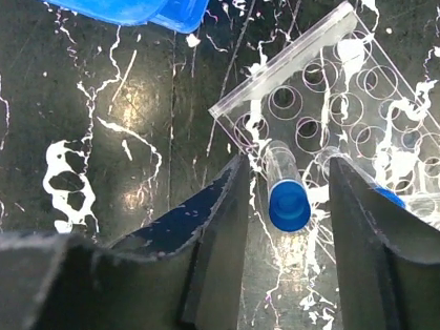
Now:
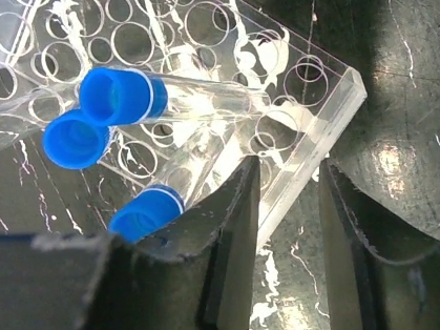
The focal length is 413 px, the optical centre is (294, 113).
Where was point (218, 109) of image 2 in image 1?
hidden
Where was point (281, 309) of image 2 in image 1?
out of view
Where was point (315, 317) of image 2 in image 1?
out of view
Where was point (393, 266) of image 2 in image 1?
on the gripper
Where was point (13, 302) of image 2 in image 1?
on the gripper
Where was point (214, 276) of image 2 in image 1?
on the gripper
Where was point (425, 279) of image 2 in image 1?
on the gripper
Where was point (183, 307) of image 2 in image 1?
on the gripper
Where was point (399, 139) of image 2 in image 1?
out of view
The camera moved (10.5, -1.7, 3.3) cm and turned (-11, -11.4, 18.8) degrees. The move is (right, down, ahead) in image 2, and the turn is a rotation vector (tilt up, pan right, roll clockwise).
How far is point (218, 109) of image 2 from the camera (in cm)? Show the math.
In image 1: hidden, so can't triangulate
Estimated depth: about 16.9 cm
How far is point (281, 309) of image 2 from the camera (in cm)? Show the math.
In image 1: out of view, so can't triangulate
Estimated depth: about 20.5 cm
